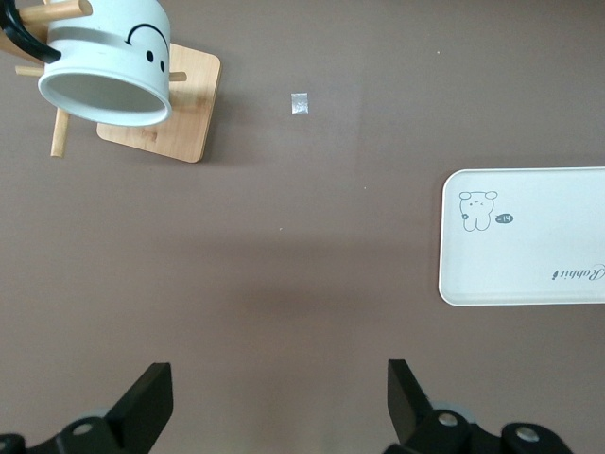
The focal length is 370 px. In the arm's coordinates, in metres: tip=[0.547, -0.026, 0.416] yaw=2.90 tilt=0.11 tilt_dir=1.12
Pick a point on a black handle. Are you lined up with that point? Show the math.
Black handle: pixel (28, 46)
Where the gripper would land: (304, 219)
Error right in the image ≈ -0.175 m
Error up in the image ≈ 0.172 m
Image right, in the arm's axes = (cos(yaw), sin(yaw)) = (cos(2.90), sin(2.90)) = (-0.971, 0.239)
Image up, in the arm's axes = (-sin(yaw), cos(yaw)) = (-0.239, -0.971)
Move = error right × image right + error up × image up = -0.175 × (-0.971, 0.239) + 0.172 × (-0.239, -0.971) = (0.129, -0.209) m
New position = tip + move = (0.547, -0.026) + (0.129, -0.209) = (0.676, -0.235) m
Distance to move = √(0.129² + (-0.209)²) = 0.246 m
Lined up (within 0.02 m)? 0.246 ≥ 0.02, so no
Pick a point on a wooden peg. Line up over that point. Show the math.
Wooden peg: pixel (61, 122)
Where the gripper would land: (304, 219)
Error right in the image ≈ -0.205 m
Error up in the image ≈ 0.131 m
Image right, in the arm's axes = (cos(yaw), sin(yaw)) = (cos(2.90), sin(2.90)) = (-0.971, 0.239)
Image up, in the arm's axes = (-sin(yaw), cos(yaw)) = (-0.239, -0.971)
Move = error right × image right + error up × image up = -0.205 × (-0.971, 0.239) + 0.131 × (-0.239, -0.971) = (0.168, -0.176) m
New position = tip + move = (0.547, -0.026) + (0.168, -0.176) = (0.715, -0.202) m
Distance to move = √(0.168² + (-0.176)²) = 0.243 m
Lined up before the move (within 0.02 m)? 0.243 ≥ 0.02, so no
